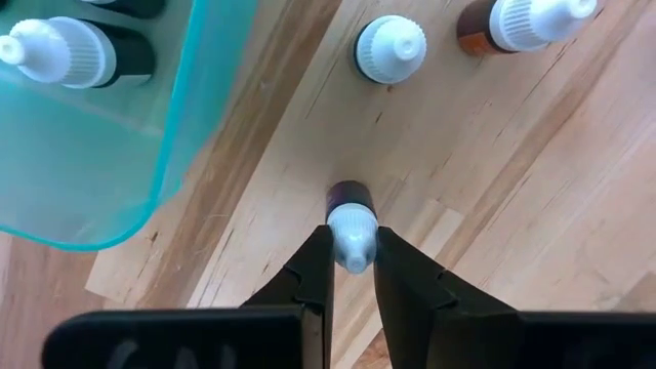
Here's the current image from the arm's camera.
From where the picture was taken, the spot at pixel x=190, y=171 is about 5.2 inches away.
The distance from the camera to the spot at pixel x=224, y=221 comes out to 5.5 inches.
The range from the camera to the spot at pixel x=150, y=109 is 4.8 inches.
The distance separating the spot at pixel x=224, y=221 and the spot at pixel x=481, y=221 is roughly 4.3 inches.
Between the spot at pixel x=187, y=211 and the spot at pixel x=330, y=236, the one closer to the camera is the spot at pixel x=330, y=236.
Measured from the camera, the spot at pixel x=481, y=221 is 5.6 inches away.
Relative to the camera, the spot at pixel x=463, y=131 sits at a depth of 5.1 inches.
